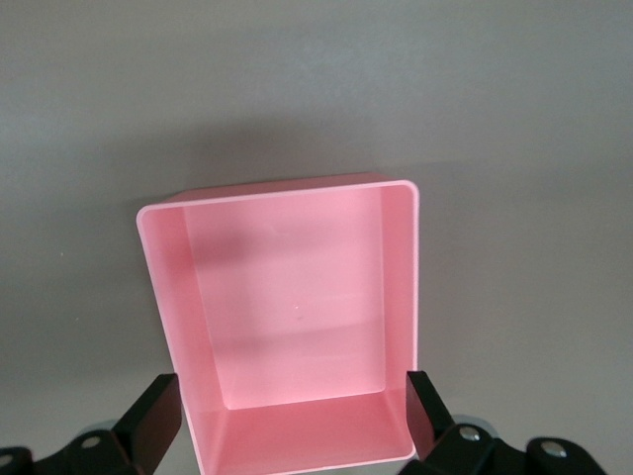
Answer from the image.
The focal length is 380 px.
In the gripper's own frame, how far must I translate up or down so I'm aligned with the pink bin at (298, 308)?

down by 60 millimetres

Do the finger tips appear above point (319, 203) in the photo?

no

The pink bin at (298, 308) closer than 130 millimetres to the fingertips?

no

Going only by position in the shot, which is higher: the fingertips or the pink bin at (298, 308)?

the pink bin at (298, 308)

